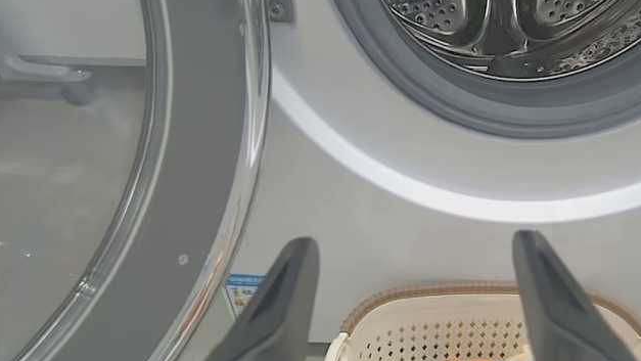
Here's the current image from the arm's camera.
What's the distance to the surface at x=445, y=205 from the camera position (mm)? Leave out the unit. 437
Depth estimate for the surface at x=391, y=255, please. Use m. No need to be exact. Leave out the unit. 0.48
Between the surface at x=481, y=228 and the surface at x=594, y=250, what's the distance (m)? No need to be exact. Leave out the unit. 0.11
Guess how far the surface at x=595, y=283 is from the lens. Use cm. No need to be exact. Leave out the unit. 46
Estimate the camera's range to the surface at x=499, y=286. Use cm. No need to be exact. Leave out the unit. 47
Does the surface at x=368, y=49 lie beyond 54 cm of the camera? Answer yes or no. no
